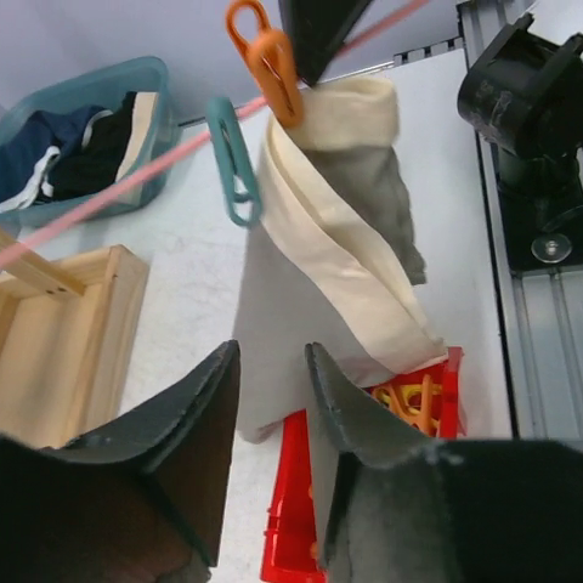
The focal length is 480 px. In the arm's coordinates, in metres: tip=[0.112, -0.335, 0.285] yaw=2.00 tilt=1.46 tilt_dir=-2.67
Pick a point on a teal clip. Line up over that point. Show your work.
Teal clip: at (232, 157)
Going straight down, the gripper lands at: (424, 498)
Error right in the picture ≈ -0.022 m
Error up in the picture ≈ 0.097 m
Picture right, in the arm's axes = (cos(yaw), sin(yaw)) = (cos(2.00), sin(2.00)) = (-0.416, 0.909)
Picture up, in the arm's axes = (-sin(yaw), cos(yaw)) = (-0.909, -0.416)
Move = error right * picture right + error up * picture up = -0.022 * (-0.416, 0.909) + 0.097 * (-0.909, -0.416) = (-0.079, -0.060) m
New position = tip + move = (0.112, -0.335) + (-0.079, -0.060) = (0.033, -0.395) m
Distance to move = sqrt((-0.079)^2 + (-0.060)^2) = 0.099 m
Lined up to begin with (within 0.02 m)? 0.099 >= 0.02, so no
